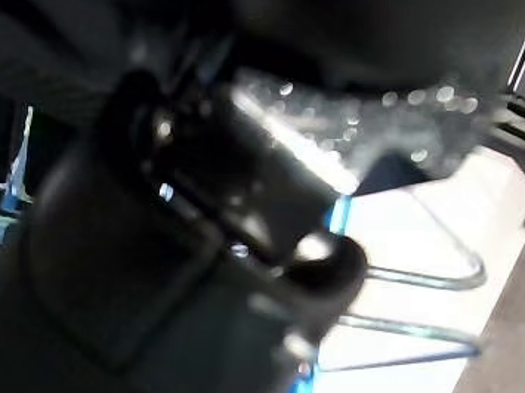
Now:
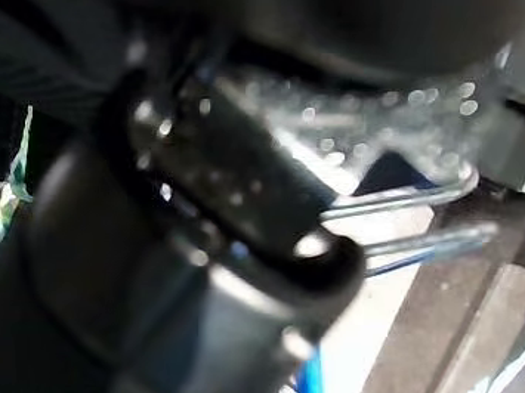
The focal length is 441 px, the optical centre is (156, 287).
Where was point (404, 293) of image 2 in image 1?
[503, 284]
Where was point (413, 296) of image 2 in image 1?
[513, 287]
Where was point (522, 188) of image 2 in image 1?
out of view
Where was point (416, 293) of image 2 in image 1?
[516, 283]
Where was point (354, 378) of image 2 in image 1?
[441, 381]
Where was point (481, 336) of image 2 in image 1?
out of view
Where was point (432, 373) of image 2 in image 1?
out of view
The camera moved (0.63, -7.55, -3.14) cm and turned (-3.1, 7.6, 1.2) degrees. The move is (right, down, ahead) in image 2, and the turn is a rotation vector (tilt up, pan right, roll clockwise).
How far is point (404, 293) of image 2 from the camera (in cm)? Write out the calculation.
In image 1: (503, 284)
Lens distortion: small
Without the rotation = (503, 284) rotated by (3.1, -7.6, -1.2) degrees = (417, 255)
Shift in y = 255 - 293 = -38 px
Pixels from centre = 255 - 287 = -32 px
Depth = (focal length · move down - pixels from centre · move ahead) / shift = (441 · (-7.55) - (-32) · (-3.14)) / (-38) = (-3329.55 - 100.48) / (-38) = -3430.03 / (-38) = 90.3 cm
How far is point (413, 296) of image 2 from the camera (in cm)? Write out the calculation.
In image 1: (513, 287)
Lens distortion: small
Without the rotation = (513, 287) rotated by (3.1, -7.6, -1.2) degrees = (425, 258)
Shift in y = 258 - 296 = -38 px
Pixels from centre = 258 - 287 = -29 px
Depth = (focal length · move down - pixels from centre · move ahead) / shift = (441 · (-7.55) - (-29) · (-3.14)) / (-38) = (-3329.55 - 91.06) / (-38) = -3420.61 / (-38) = 90.0 cm
